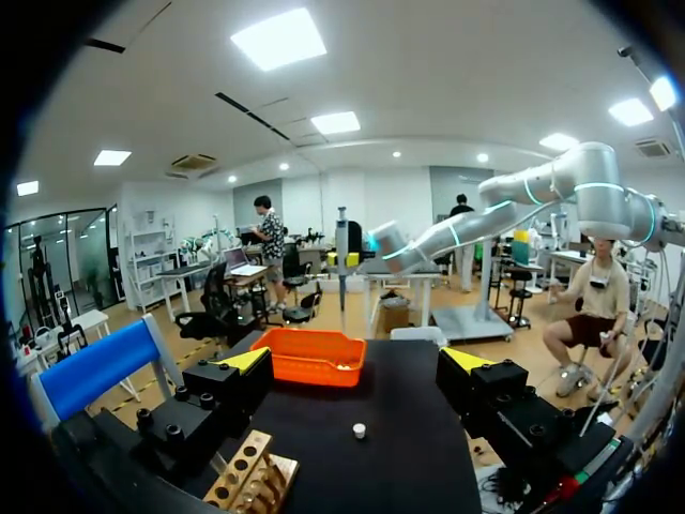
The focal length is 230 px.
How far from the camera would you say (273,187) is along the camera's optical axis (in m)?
5.45

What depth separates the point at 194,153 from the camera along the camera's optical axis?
2693 millimetres

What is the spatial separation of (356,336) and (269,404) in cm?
196.9

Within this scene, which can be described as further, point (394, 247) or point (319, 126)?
point (319, 126)

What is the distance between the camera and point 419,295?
3.03 m

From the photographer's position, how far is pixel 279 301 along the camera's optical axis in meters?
3.09

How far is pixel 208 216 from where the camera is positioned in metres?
4.89

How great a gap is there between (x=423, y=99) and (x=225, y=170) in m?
3.75

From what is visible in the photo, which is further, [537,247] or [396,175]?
[396,175]

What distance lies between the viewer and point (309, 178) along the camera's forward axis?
5269 millimetres

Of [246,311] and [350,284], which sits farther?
[350,284]

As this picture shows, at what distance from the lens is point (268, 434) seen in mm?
343

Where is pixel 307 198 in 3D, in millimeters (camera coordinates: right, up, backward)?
(-1126, 1706, -5365)

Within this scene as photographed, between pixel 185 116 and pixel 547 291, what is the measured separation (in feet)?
19.68

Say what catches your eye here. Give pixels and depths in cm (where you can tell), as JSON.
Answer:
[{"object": "stopper", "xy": [361, 432], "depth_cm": 34.1}, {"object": "orange bin", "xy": [311, 357]}]

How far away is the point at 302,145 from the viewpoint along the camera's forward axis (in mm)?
3478

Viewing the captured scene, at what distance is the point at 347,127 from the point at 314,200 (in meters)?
2.67

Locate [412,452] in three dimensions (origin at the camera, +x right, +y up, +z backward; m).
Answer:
(0.106, -0.332, -0.298)
